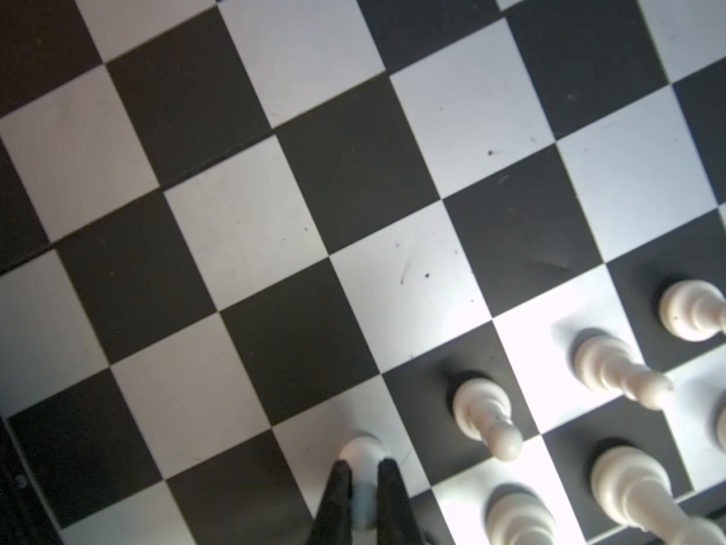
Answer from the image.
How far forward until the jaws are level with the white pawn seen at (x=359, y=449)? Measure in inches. 0.4 inches.
